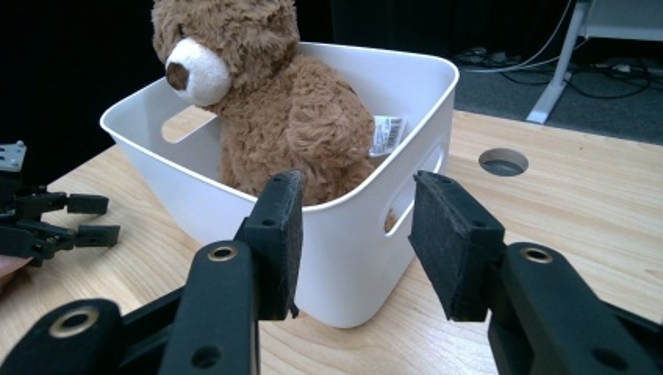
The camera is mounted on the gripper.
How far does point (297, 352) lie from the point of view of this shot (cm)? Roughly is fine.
26

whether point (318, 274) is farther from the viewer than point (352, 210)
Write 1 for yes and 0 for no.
1

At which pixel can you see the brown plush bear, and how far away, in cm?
(274, 102), 28cm

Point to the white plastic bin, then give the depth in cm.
(344, 258), 19cm

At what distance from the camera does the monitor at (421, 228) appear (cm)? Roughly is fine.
Not in the image

